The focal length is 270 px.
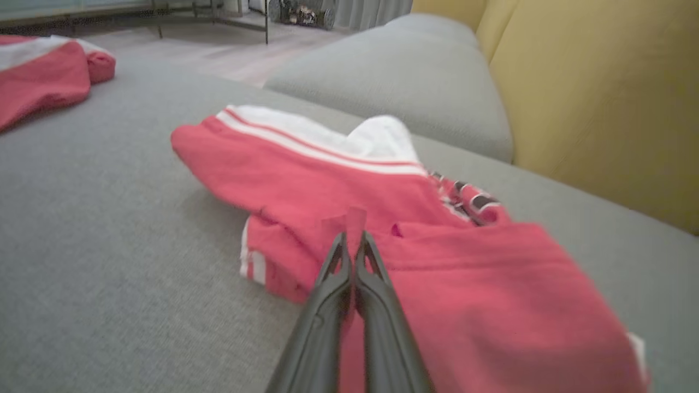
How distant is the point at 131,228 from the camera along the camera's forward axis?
0.173 meters

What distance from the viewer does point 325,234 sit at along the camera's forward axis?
0.433 ft

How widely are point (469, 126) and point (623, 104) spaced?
22.1cm

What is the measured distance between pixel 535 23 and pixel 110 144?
1052 mm

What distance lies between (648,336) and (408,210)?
0.193 m

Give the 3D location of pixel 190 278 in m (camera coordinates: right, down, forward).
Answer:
(-0.092, 0.035, 0.155)

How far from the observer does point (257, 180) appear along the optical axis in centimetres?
16.0

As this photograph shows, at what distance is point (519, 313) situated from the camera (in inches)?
3.73

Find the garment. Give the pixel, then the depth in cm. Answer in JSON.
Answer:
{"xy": [327, 179], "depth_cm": 16.4}

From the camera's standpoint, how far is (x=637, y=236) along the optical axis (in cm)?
26.8

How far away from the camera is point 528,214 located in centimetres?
25.0

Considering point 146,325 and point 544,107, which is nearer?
point 146,325

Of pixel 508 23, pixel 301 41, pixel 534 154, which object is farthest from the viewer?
pixel 301 41

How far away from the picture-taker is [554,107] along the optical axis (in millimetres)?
479

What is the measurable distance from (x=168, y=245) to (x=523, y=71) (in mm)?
890

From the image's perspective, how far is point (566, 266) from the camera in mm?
97

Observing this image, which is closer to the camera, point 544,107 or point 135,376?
point 135,376

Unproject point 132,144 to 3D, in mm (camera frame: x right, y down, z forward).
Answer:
(-194, -66, 236)
